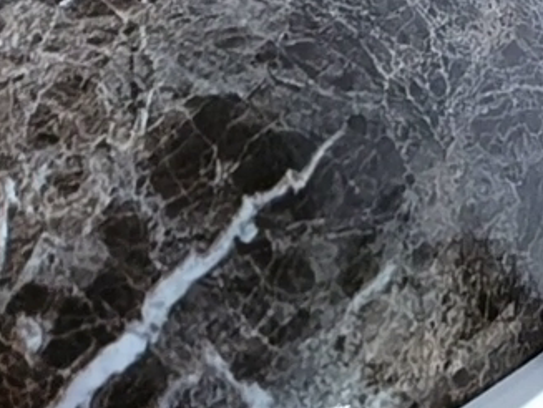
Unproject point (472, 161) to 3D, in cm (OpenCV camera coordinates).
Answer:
(5.9, -1.3, 16.1)

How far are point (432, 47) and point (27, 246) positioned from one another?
4.91 inches

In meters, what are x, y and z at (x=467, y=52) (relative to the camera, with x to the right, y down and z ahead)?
(0.061, -0.049, 0.170)

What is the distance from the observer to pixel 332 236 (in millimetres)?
131

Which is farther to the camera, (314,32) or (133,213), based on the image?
(314,32)

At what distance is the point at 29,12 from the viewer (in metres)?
0.103

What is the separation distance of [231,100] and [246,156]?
0.013 meters

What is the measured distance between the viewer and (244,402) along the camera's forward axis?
0.368ft

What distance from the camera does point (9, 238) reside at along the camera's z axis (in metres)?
0.095

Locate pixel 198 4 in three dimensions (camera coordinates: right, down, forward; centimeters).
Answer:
(-1.7, -4.5, 12.3)

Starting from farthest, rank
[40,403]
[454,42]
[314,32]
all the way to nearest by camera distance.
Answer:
[454,42], [314,32], [40,403]

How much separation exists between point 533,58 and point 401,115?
0.082 m

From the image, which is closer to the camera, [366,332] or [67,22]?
[67,22]

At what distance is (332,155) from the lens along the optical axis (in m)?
0.135

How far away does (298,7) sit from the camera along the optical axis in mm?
137

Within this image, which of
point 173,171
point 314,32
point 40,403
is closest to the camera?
point 40,403

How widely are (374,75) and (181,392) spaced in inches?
3.66

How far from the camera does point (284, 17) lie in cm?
13.5

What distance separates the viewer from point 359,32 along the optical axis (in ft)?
0.482

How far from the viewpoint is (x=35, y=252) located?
0.097 metres

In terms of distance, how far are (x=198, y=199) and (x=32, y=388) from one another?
4.9 centimetres

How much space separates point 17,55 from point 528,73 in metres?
0.167
